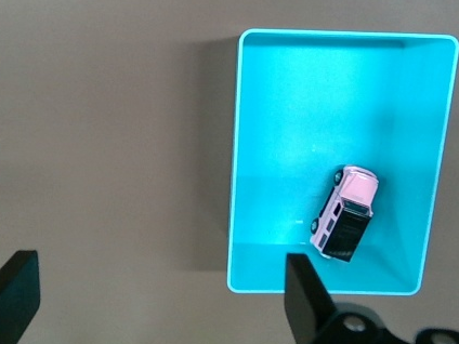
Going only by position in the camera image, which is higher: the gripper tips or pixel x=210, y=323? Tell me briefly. The gripper tips are higher in the camera image.
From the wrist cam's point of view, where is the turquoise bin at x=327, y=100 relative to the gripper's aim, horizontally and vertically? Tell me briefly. Just 185 millimetres right and 29 millimetres up.
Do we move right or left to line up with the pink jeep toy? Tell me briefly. From what I can see, right.
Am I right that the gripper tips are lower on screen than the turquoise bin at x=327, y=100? Yes.
